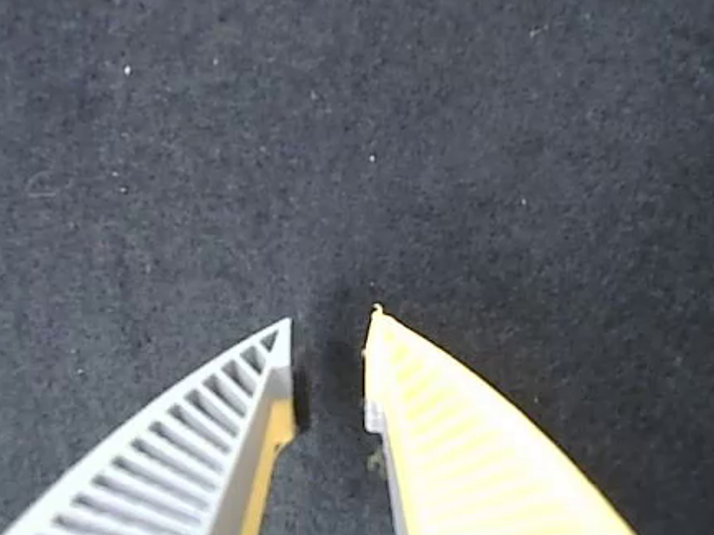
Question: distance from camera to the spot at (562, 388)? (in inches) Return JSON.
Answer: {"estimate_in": 5}

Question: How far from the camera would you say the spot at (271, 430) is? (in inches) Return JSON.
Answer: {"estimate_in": 4}

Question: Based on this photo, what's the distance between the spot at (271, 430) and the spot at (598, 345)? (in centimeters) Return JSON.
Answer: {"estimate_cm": 5}

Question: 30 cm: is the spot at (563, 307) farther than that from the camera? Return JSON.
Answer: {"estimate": false}

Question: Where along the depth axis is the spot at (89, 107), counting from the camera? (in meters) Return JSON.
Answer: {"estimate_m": 0.13}

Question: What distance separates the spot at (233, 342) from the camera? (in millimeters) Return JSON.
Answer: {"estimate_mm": 128}

